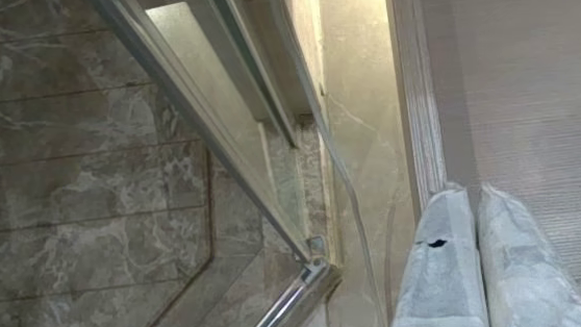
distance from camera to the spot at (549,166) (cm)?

47.6

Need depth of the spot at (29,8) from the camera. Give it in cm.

89.9

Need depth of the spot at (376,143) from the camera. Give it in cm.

78.4

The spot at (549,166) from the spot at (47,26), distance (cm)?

64.7

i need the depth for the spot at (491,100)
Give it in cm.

50.2

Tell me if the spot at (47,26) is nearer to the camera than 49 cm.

nope

